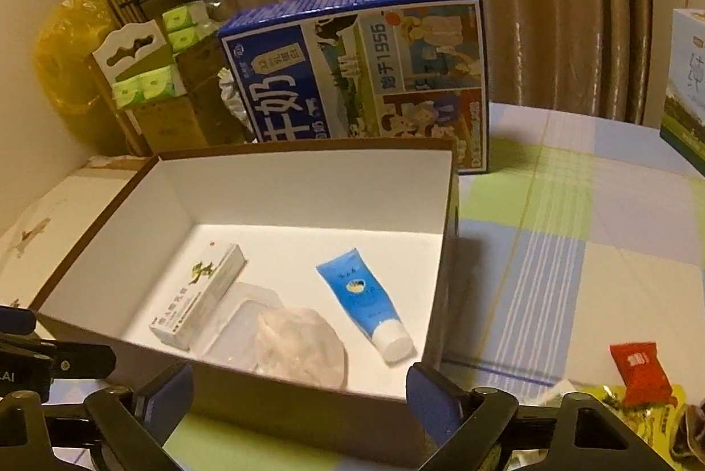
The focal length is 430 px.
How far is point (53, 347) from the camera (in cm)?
17.6
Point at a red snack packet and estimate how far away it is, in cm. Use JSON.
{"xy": [640, 371], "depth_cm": 23.9}
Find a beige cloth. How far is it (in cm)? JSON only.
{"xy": [301, 348], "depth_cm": 29.7}
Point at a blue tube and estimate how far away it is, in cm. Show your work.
Location: (361, 297)
Endpoints: (352, 320), (388, 295)
Apparent span = sqrt((388 - 352)^2 + (320 - 295)^2) = 44 px
True span: about 4.0 cm
Depth = focal length * true span / apparent span = 430 * 4.0 / 44 = 39.1 cm
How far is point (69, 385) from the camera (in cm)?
41.2
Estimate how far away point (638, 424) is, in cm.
22.1
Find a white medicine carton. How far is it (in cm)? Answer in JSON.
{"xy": [202, 294], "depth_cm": 42.1}
